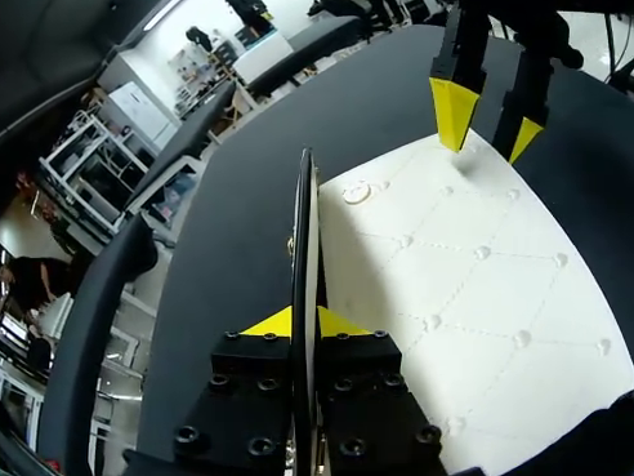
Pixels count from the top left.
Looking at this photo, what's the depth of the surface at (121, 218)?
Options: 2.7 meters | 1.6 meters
2.7 meters
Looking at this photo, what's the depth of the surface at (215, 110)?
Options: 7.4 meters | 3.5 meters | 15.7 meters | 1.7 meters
1.7 meters
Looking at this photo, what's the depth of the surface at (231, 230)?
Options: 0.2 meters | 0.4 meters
0.4 meters
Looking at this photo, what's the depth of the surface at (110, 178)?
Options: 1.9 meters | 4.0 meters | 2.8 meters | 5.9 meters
2.8 meters
